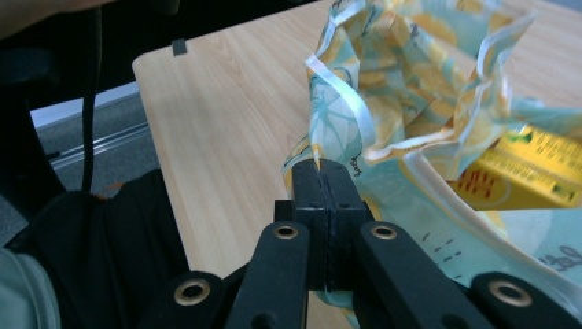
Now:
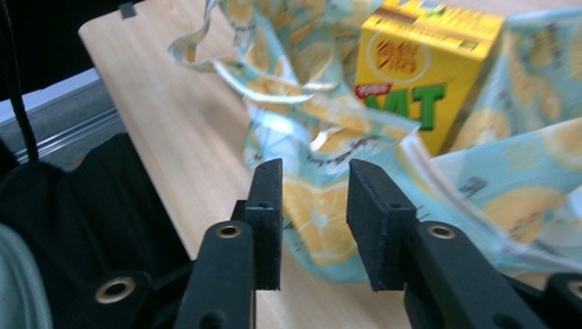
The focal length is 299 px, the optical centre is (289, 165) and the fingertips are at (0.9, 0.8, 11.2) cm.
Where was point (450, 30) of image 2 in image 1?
[540, 166]
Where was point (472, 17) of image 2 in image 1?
[567, 150]
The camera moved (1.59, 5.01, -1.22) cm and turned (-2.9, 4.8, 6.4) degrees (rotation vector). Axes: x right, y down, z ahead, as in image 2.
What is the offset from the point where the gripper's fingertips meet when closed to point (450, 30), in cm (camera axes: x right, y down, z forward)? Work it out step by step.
Same point in image 1: (540, 166)
Lens distortion: small
Corrected for the turn = (540, 166) rotated by (2.9, -4.8, -6.4) degrees = (499, 126)
Shift in y = 126 - 30 = 96 px
Pixels from centre = 126 - 165 = -39 px
Depth = (focal length * move down - pixels from centre * move ahead) / shift = (299 * 5.01 - (-39) * (-1.22)) / 96 = (1497.99 - 47.58) / 96 = 1450.41 / 96 = 15.1 cm
Right of the camera = (x - centre x) * depth / focal length = (450 - 289) * 15.1 / 299 = 8.1 cm
Down from the camera = (y - centre y) * depth / focal length = (30 - 165) * 15.1 / 299 = -6.8 cm
Offset = (right, down, depth) - fingertips = (8.1, -6.8, 15.1) - (0.9, 0.8, 11.2) = (7.2, -7.6, 3.9) cm
Between the fingers? no
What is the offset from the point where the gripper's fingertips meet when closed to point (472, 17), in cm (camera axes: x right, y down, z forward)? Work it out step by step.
Same point in image 1: (567, 150)
Lens distortion: small
Corrected for the turn = (567, 150) rotated by (2.9, -4.8, -6.4) degrees = (521, 109)
Shift in y = 109 - 17 = 92 px
Pixels from centre = 109 - 165 = -56 px
Depth = (focal length * move down - pixels from centre * move ahead) / shift = (299 * 5.01 - (-56) * (-1.22)) / 92 = (1497.99 - 68.32) / 92 = 1429.67 / 92 = 15.5 cm
Right of the camera ~ 9.6 cm
Down from the camera ~ -7.8 cm
Offset = (right, down, depth) - fingertips = (9.6, -7.8, 15.5) - (0.9, 0.8, 11.2) = (8.7, -8.6, 4.3) cm
Between the fingers? no
